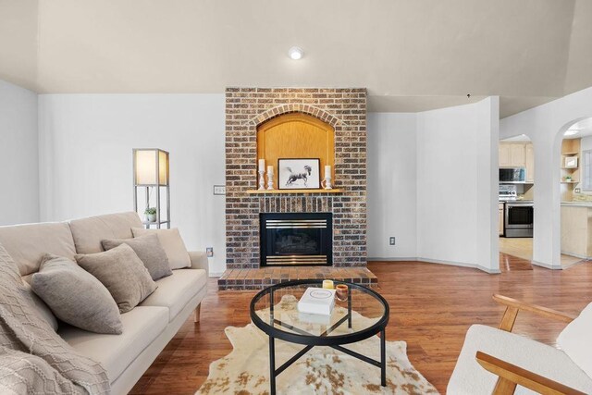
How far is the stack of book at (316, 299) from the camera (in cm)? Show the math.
Edge pixels: (298, 301), (335, 301)
Real size ≈ 21.8 cm
Size in the image = 335 - 298 = 37 px
Focal length ≈ 270 px
Distance from the camera = focal length · real size / size in the image = 270 · 21.8 / 37 = 159.1 cm
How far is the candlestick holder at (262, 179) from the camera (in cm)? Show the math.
Edge pixels: (261, 171), (261, 190)
Real size ≈ 24.4 cm
Size in the image = 190 - 171 = 19 px
Distance from the camera = focal length · real size / size in the image = 270 · 24.4 / 19 = 346.7 cm
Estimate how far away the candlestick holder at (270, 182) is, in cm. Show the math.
Edge pixels: (270, 172), (270, 190)
Real size ≈ 22.5 cm
Size in the image = 190 - 172 = 18 px
Distance from the camera = focal length · real size / size in the image = 270 · 22.5 / 18 = 337.5 cm
